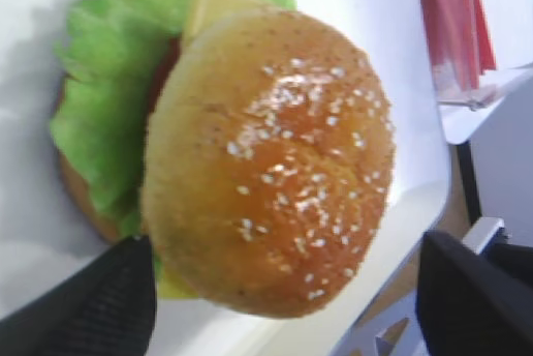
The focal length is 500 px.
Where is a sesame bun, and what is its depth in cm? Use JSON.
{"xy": [271, 148], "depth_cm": 11.4}
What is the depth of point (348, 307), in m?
0.25
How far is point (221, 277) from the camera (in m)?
0.12
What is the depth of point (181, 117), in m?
0.12
